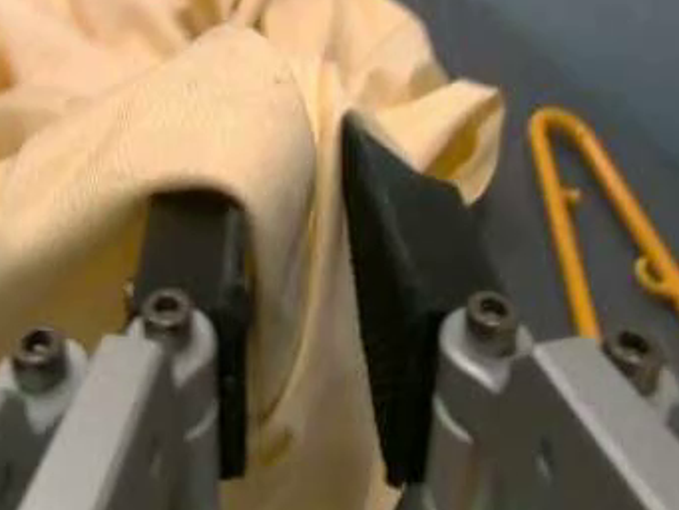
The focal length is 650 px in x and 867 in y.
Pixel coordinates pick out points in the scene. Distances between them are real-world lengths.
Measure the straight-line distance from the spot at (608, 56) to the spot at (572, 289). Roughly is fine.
0.26 m

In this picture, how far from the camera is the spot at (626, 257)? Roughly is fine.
0.43 m

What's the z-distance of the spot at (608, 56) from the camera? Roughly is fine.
0.58 m

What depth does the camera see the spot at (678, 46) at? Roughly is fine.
0.54 m

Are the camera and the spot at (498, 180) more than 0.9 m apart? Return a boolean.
False

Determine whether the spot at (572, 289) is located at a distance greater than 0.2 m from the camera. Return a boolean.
True

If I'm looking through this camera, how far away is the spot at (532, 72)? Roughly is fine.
0.55 m

